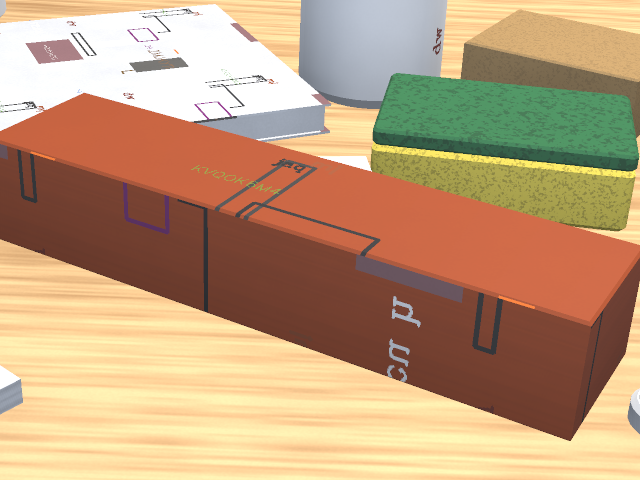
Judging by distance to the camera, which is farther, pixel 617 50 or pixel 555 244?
pixel 617 50

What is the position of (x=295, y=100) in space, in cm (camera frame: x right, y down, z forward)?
(-1.0, -5.6, 47.3)

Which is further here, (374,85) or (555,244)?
(374,85)

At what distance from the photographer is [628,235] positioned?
0.409 meters

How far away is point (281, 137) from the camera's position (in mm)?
469

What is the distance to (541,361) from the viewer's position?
0.981 feet

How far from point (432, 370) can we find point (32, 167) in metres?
0.141

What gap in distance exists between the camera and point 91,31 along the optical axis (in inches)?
21.15

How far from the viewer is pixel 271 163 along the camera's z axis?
36.2 cm

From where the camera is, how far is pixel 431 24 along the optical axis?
1.605ft

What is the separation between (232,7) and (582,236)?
0.339 meters

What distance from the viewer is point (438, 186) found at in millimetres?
413

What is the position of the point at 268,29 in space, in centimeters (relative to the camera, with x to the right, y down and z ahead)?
(-2.6, -10.6, 59.1)

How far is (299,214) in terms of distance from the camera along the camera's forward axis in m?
0.332

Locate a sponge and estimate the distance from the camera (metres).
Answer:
(512, 146), 0.401 metres

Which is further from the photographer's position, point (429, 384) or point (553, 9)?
point (553, 9)

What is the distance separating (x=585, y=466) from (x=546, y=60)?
0.224 meters

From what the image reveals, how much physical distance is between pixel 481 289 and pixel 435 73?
22.3 cm
